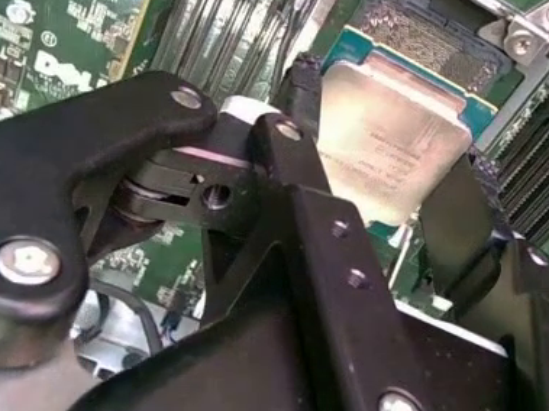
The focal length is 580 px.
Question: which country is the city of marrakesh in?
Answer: morocco

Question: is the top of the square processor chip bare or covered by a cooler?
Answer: it's bare

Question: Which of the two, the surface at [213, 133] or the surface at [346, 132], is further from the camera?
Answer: The surface at [346, 132].

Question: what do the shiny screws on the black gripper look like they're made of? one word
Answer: metal

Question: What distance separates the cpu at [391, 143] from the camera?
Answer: 14.7 centimeters.

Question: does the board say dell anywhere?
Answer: yes, dell is printed on it near the upper left.

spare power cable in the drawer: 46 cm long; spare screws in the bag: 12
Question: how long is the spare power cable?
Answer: 46 cm

